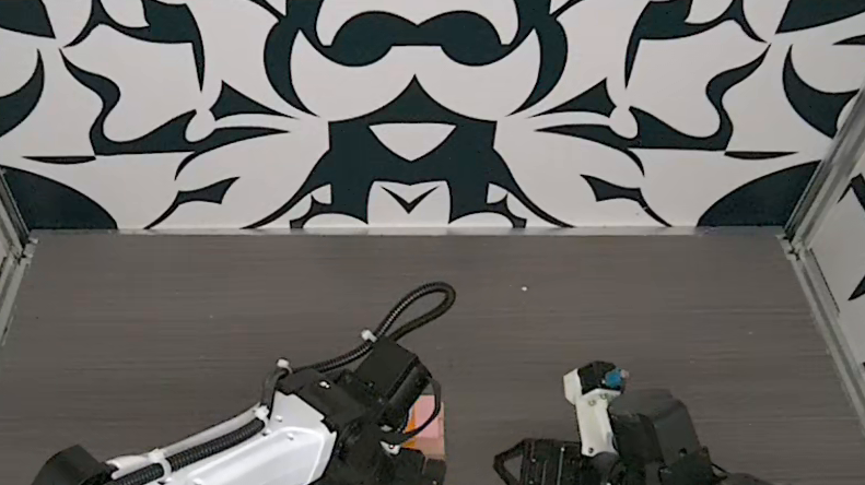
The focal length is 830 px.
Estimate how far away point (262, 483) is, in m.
0.599
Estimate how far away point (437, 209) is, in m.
1.250
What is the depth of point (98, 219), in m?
1.260
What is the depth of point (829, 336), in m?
1.171
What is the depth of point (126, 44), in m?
1.033
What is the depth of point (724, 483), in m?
0.665
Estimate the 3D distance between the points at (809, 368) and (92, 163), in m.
1.046
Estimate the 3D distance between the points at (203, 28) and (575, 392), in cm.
63.1
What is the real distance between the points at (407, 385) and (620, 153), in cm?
62.2
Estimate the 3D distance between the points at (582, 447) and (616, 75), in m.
0.544
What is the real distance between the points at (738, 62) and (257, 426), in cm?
83.7
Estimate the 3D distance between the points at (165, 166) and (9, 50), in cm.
24.7
